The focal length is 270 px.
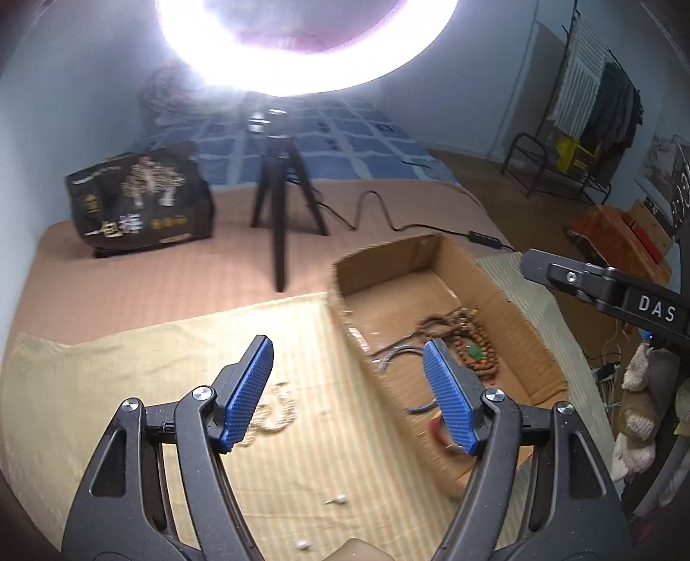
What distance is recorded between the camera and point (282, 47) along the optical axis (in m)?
0.162

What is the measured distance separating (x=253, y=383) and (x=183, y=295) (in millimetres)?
256

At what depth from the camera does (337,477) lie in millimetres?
180

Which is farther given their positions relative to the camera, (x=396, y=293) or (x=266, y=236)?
(x=266, y=236)

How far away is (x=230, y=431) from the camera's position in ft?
0.204

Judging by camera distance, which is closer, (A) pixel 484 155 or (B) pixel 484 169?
(B) pixel 484 169

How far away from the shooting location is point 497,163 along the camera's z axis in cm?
176.5

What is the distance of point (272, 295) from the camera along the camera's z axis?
306mm

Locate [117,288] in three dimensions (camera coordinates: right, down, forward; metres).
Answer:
(-0.315, 0.021, 0.267)

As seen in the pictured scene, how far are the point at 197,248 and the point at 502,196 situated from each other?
160.0 cm

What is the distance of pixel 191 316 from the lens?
266mm

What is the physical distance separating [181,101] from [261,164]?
803 mm

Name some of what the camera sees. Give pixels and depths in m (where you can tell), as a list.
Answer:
- black tripod [280,207]: 0.275 m
- yellow striped cloth [129,380]: 0.196 m
- open cardboard box [388,268]: 0.314 m
- pale pearl necklace [276,409]
- green pendant [478,354]: 0.268 m
- dark printed bag [138,202]: 0.271 m

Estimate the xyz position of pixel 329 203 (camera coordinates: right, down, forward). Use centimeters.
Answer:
(-2.8, -11.6, 43.9)

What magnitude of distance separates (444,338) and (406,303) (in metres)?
0.063

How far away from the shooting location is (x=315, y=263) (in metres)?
0.351

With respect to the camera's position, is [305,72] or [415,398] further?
[415,398]

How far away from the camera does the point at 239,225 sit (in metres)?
0.381
